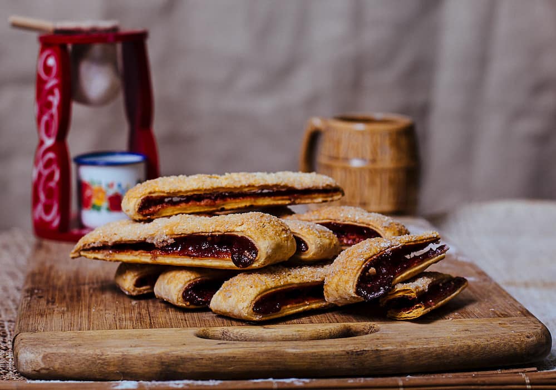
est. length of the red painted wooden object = 19 cm
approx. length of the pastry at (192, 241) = 15 cm
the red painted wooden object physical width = 11 cm
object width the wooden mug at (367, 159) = 12 cm
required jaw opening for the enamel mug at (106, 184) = 7 cm
